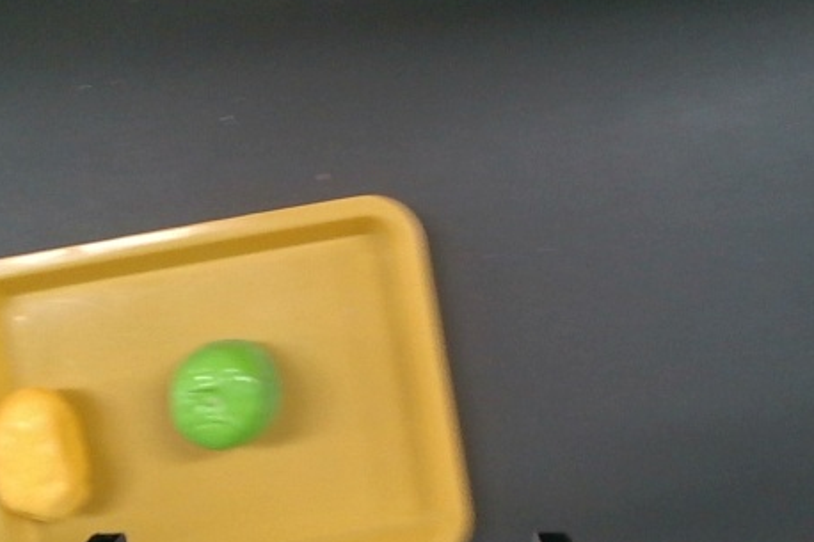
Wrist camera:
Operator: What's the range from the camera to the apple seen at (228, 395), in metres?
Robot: 0.435 metres
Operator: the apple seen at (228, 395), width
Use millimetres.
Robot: 71 millimetres
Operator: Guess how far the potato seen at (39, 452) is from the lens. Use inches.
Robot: 17.8 inches
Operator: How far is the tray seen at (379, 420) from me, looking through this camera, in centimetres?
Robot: 50.3 centimetres
